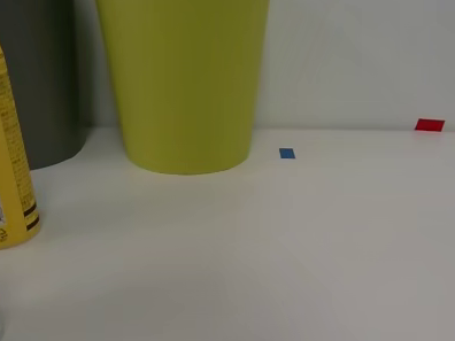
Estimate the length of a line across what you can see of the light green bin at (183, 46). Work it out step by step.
Physical span ~ 16.8 cm
Edges: (107, 54), (260, 63)
Span in the image = sqrt((260 - 107)**2 + (63 - 54)**2) = 153 px
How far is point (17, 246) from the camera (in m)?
0.384
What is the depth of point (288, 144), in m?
0.632
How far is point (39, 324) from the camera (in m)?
0.304
